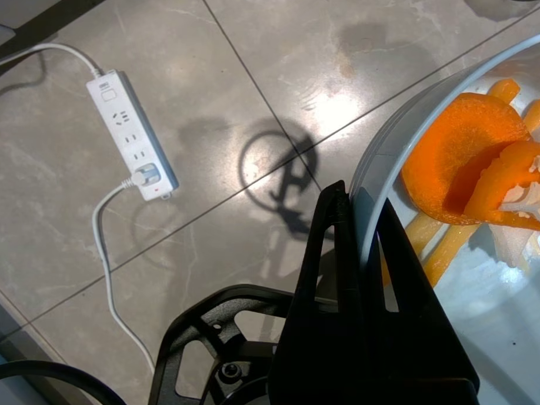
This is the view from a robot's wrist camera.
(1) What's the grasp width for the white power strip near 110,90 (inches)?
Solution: About 2.5 inches across.
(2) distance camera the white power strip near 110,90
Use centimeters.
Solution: Approximately 61.5 centimeters.
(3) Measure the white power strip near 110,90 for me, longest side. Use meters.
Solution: close to 0.217 meters
